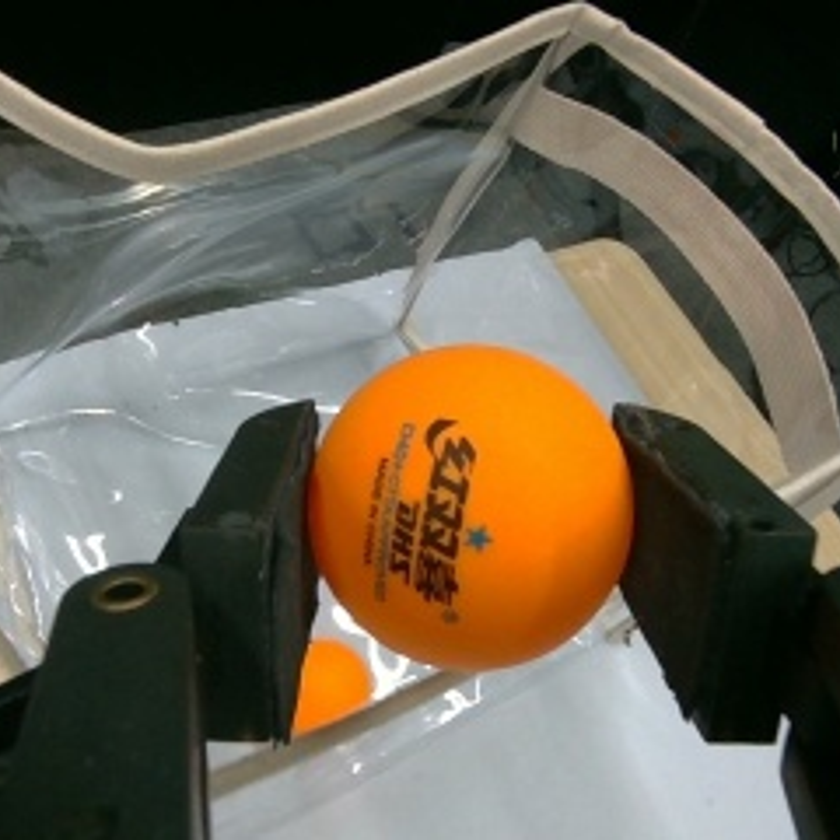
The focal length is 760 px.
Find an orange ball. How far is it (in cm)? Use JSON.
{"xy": [467, 505], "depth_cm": 6.6}
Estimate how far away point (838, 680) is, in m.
0.062
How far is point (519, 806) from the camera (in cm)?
32.3
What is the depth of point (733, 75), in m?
1.309
